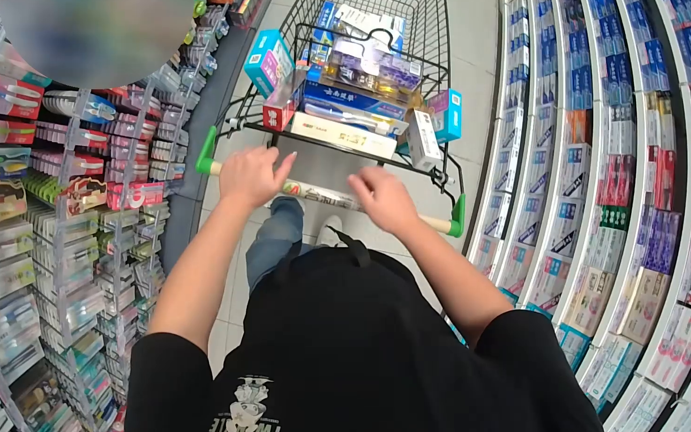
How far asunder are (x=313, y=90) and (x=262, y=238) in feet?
1.459

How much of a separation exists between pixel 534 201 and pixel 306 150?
3.596 feet

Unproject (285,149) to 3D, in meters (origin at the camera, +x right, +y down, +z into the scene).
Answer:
(-0.273, -0.303, 1.259)

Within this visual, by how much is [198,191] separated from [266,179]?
0.969 meters

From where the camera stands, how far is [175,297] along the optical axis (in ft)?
0.969

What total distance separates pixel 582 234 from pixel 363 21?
1119mm

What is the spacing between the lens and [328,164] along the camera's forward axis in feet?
4.251

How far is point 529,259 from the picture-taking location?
108.4cm

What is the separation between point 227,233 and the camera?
1.340 ft

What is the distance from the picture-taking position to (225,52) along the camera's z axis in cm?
114.7

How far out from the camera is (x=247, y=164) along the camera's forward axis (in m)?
0.433

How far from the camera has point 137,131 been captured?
64.9 cm

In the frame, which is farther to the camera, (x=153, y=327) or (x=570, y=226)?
(x=570, y=226)

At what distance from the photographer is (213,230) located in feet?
1.285

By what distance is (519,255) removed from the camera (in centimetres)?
115.9

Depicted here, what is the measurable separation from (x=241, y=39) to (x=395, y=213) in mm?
1282

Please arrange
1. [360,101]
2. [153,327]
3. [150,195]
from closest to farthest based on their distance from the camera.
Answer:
[153,327]
[360,101]
[150,195]

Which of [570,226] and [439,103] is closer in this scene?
[439,103]

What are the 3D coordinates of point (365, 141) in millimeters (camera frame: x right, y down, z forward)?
(43, -158, 598)

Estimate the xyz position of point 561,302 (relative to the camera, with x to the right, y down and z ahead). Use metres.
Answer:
(0.825, 0.343, 0.832)

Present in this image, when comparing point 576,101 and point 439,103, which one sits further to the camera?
point 576,101

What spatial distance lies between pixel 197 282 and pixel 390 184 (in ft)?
1.066

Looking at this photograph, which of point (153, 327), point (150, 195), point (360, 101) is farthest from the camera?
point (150, 195)
